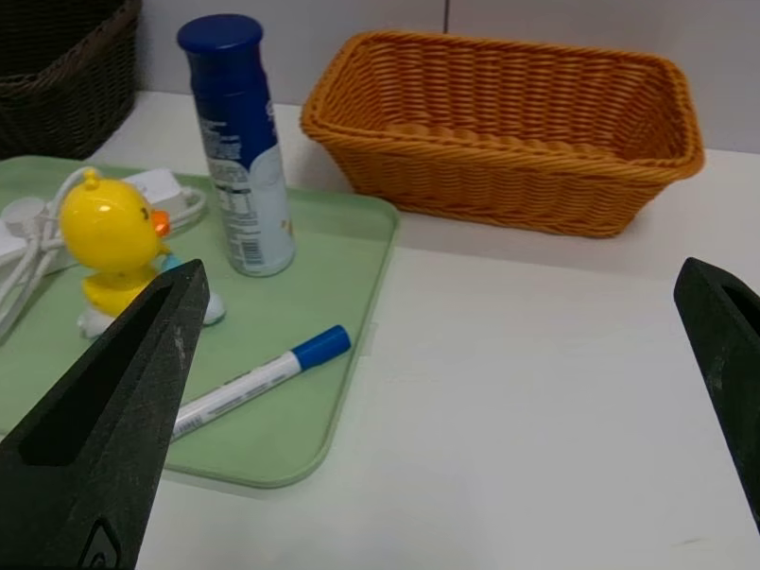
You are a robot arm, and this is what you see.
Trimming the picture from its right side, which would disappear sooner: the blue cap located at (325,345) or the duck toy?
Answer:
The blue cap
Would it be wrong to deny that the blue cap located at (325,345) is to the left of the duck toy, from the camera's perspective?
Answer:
No
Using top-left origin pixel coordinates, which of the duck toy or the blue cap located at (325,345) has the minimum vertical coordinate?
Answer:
The duck toy
